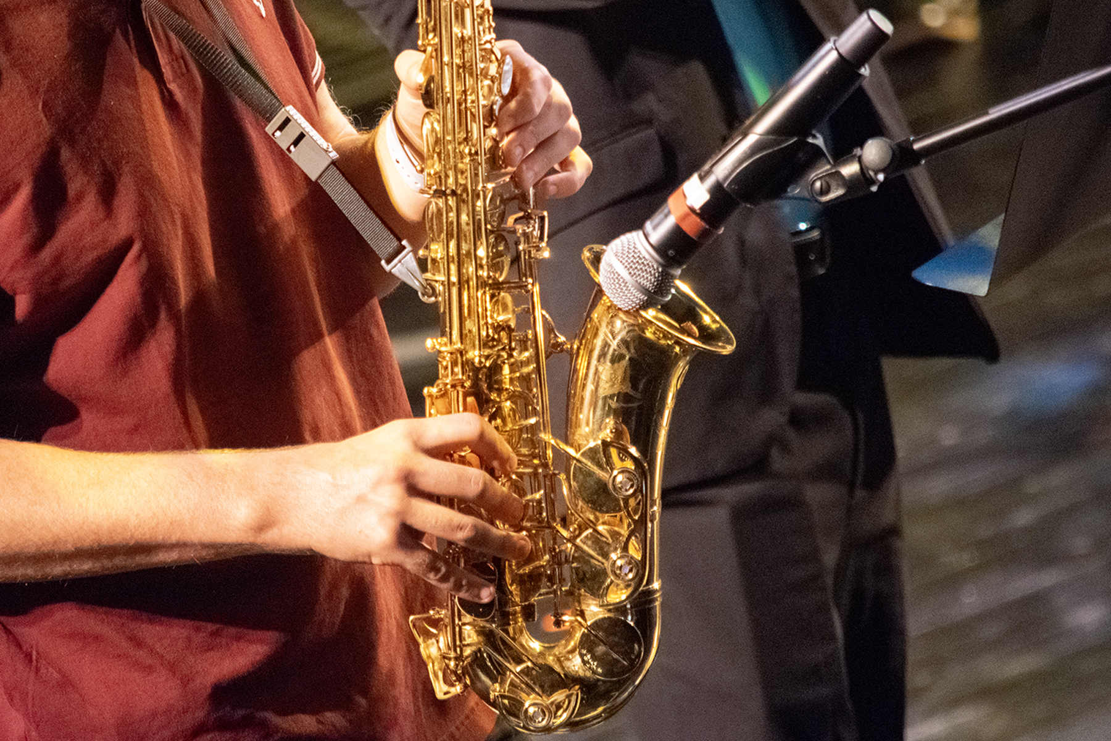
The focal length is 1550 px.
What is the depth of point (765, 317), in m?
1.391
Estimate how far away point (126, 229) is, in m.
0.982
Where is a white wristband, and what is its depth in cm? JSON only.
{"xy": [402, 155], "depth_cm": 117.1}
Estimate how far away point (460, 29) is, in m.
1.120
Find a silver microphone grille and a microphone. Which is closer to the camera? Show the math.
Silver microphone grille: pixel (633, 275), depth ≈ 100.4 cm
Microphone: pixel (741, 168), depth ≈ 90.4 cm
Compare the depths: 90.4 < 100.4
Closer: microphone
